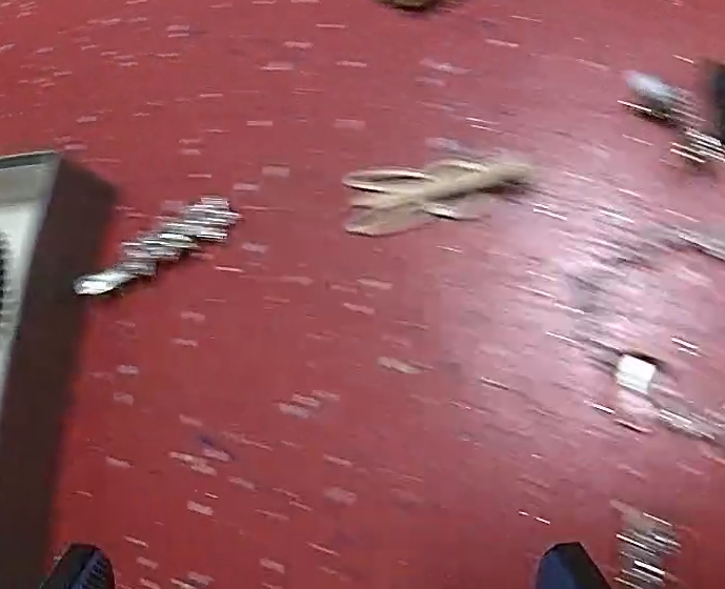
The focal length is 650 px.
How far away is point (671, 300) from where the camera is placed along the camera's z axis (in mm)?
160

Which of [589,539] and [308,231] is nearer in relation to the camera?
[589,539]

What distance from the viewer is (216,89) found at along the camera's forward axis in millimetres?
239

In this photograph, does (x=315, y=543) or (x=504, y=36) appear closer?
(x=315, y=543)

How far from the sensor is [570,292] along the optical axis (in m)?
0.171

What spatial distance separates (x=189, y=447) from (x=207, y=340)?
1.41 inches

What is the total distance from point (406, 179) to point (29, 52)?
0.242 meters

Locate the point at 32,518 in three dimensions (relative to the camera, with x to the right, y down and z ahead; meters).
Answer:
(-0.121, 0.079, 0.204)

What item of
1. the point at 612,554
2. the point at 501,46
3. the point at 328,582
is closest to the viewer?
the point at 612,554

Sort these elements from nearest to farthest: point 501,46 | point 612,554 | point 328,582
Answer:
point 612,554 < point 328,582 < point 501,46

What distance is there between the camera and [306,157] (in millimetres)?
214

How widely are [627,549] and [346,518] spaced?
7.9 centimetres

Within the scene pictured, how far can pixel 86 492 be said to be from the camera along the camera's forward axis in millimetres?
213

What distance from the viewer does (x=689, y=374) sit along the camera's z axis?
0.153 metres

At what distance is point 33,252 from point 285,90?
106mm

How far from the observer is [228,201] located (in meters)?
0.221

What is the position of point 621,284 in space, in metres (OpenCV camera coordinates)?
(0.070, -0.004, 0.166)

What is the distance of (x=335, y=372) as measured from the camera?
190 millimetres

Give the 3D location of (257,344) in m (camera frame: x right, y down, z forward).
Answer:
(-0.033, 0.016, 0.202)

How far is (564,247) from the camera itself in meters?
0.175

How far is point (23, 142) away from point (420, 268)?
0.706ft

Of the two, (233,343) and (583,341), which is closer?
(583,341)

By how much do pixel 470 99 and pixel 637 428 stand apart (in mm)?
111
